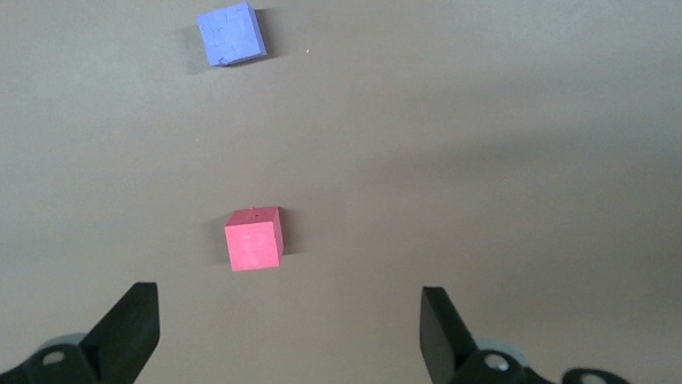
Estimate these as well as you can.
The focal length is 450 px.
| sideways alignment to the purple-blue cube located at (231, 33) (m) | left: 0.089 |
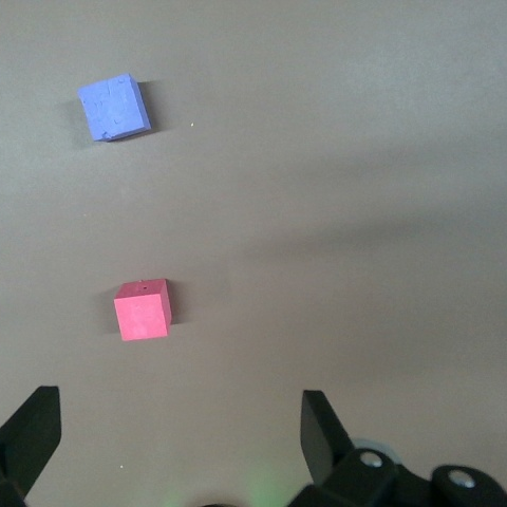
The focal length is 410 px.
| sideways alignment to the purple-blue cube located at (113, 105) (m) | left: 0.095 |
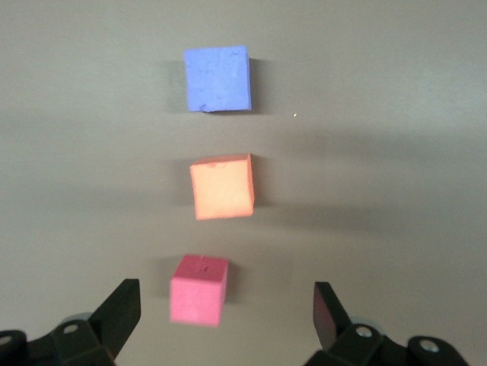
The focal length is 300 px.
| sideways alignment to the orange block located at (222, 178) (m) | left: 0.015 |
